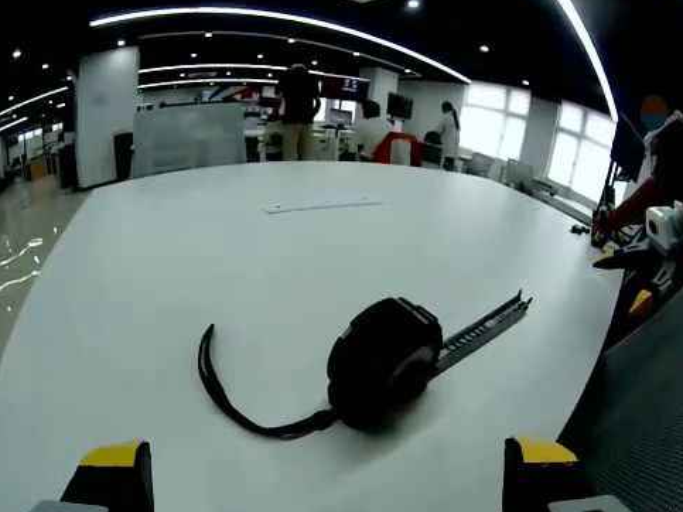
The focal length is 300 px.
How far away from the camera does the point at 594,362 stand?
25.8 cm

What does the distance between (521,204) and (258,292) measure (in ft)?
3.46

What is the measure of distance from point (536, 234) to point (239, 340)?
766mm

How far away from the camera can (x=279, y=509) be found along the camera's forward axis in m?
0.13

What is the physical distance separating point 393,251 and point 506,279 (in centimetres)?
18.8

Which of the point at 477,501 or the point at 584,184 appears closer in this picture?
the point at 477,501

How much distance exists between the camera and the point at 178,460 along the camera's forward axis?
146mm

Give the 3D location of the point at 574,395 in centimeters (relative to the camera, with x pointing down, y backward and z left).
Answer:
(13.3, -21.5, -24.5)

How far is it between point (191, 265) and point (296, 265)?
0.475ft

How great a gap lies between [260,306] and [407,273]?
200 millimetres

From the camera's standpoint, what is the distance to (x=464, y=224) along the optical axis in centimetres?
63.1

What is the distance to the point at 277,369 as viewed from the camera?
233 millimetres

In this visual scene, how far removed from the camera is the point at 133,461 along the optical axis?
0.06 meters

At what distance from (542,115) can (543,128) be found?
277mm

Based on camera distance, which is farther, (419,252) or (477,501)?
(419,252)

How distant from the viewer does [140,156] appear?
1031 millimetres

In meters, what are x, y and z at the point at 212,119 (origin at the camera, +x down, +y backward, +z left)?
(-0.609, -1.124, 0.549)

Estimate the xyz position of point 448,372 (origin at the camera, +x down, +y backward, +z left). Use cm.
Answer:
(10.4, -24.5, -9.8)

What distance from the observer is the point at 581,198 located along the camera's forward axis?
4.17m

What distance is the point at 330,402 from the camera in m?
0.20

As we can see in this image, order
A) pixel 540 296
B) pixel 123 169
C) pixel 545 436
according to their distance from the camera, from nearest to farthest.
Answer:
1. pixel 545 436
2. pixel 540 296
3. pixel 123 169

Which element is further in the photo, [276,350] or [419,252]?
[419,252]

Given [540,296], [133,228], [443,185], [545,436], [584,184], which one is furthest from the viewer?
[584,184]
